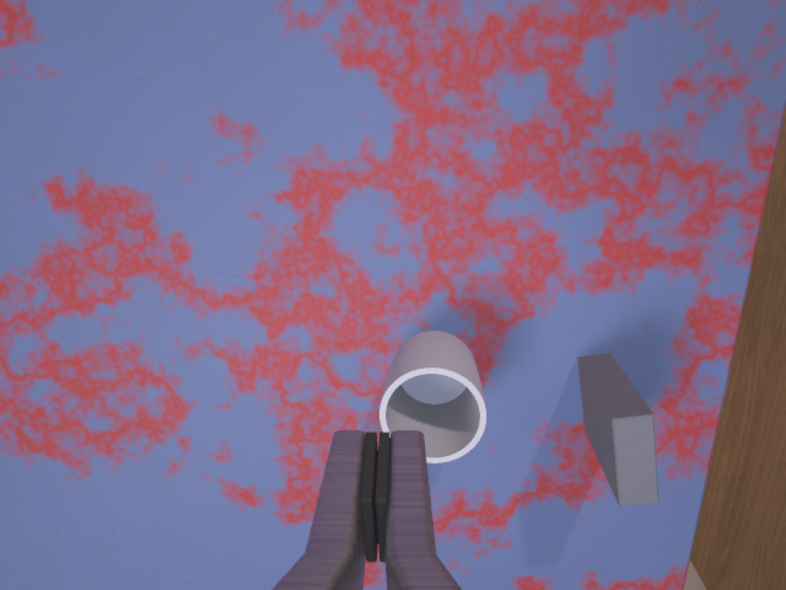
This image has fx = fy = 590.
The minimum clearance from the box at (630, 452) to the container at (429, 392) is 0.05 meters.
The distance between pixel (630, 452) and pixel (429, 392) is 0.11 meters.
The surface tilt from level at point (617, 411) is 90 deg.
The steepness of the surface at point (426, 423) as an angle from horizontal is 87 deg.
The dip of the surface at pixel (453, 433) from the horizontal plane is 89 deg.
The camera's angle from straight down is 18 deg.
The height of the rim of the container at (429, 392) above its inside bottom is 0.05 meters.
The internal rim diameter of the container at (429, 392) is 0.05 meters.
